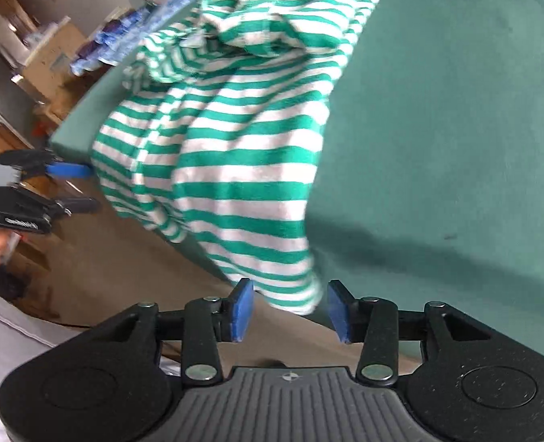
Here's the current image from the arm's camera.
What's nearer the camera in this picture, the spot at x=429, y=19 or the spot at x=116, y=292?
The spot at x=429, y=19.

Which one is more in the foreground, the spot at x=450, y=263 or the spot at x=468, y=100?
The spot at x=450, y=263.

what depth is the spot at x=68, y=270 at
About 131.1 centimetres.

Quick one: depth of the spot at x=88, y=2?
About 95.6 centimetres.

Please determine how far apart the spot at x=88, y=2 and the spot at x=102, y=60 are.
About 85.0 centimetres.

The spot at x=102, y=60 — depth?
About 61.7 centimetres.

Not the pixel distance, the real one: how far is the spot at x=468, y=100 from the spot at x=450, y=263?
About 9.6 centimetres.

